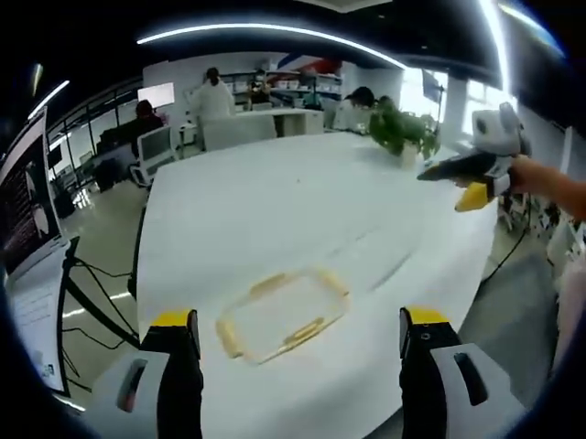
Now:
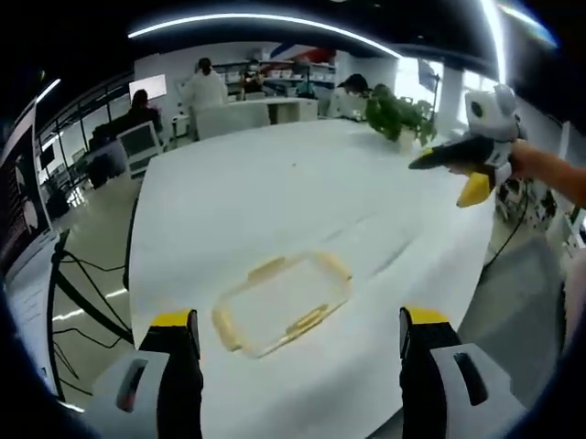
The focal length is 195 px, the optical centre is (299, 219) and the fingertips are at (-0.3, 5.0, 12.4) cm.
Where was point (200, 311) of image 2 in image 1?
[203, 317]
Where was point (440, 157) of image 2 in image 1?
[445, 171]
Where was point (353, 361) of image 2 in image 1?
[353, 374]
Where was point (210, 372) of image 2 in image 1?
[211, 376]
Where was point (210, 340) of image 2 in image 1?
[211, 345]
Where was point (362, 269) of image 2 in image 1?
[360, 284]
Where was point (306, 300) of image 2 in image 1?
[303, 314]
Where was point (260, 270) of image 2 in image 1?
[262, 284]
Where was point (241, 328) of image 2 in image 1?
[243, 338]
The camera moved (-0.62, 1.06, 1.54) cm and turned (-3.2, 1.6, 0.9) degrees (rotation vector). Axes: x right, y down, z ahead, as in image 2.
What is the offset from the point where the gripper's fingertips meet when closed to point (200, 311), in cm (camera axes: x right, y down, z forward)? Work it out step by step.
Match in image 1: (203, 317)
Lens distortion: too large to triangulate
Estimated depth: about 23.6 cm
Right of the camera: about -14.4 cm
Down from the camera: about 13.4 cm
From the fingertips = (right, down, depth) - fingertips = (-14.4, 13.4, 23.6) - (-0.3, 5.0, 12.4) = (-14.1, 8.4, 11.2) cm
Is that point where the fingertips would close? no
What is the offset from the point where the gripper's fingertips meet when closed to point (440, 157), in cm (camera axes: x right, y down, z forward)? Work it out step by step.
Match in image 1: (445, 171)
Lens distortion: too large to triangulate
Estimated depth: about 21.7 cm
Right of the camera: about 20.5 cm
Down from the camera: about -9.0 cm
From the fingertips = (right, down, depth) - fingertips = (20.5, -9.0, 21.7) - (-0.3, 5.0, 12.4) = (20.8, -14.0, 9.3) cm
Is that point where the fingertips would close? no
